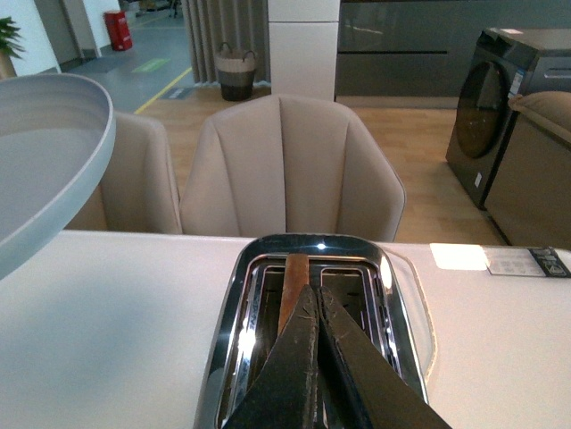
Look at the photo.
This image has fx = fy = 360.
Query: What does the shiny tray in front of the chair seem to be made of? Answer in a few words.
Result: Shiny metal
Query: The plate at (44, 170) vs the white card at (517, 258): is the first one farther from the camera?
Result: no
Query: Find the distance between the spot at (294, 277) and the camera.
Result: 28 cm
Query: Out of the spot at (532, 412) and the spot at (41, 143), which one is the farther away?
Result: the spot at (532, 412)
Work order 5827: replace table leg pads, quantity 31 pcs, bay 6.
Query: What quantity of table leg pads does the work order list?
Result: The work order lists 31 pcs of table leg pads.
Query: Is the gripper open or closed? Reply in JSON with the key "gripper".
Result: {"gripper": "closed"}
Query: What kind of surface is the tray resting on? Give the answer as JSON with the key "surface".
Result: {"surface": "white table"}
